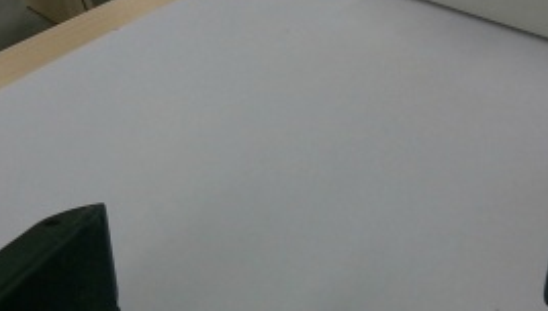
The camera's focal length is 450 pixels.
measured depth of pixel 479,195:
24 centimeters
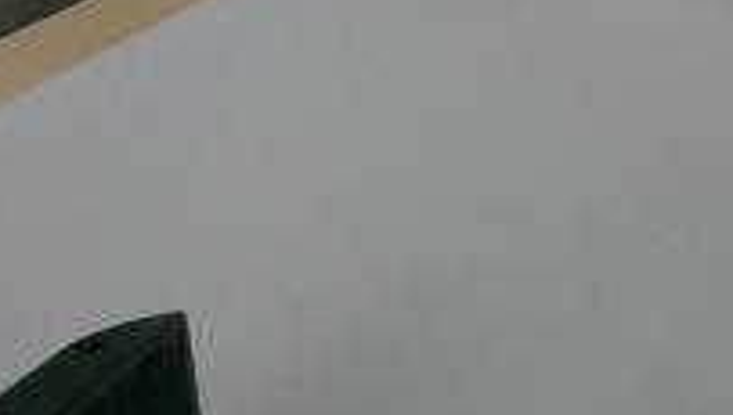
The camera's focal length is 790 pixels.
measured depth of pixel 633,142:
29 centimeters
